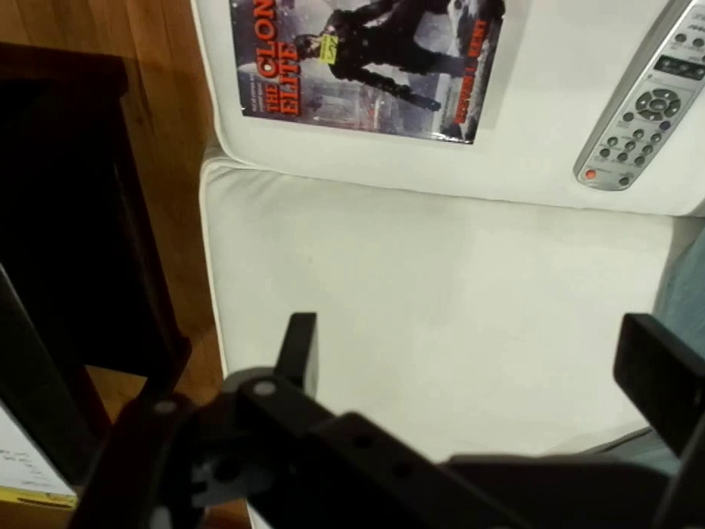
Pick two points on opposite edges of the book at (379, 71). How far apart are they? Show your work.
Physical span ≈ 17.1 cm
Edges: (237, 71), (490, 71)
Span in the image = 490 - 237 = 253 px
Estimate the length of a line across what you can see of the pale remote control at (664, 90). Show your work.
Physical span ≈ 5.1 cm
Edges: (628, 67), (689, 106)
Span in the image = √((689 - 628)² + (106 - 67)²) = 72 px
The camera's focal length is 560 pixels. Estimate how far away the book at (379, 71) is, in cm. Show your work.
Distance = focal length × physical span / span in the image = 560 × 17.1 / 253 = 37.8 cm
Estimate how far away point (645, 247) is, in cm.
50.2
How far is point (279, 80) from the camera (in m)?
0.385
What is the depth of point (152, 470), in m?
0.090
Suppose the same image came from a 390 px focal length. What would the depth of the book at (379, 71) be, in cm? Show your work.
Distance = focal length × physical span / span in the image = 390 × 17.1 / 253 = 26.4 cm
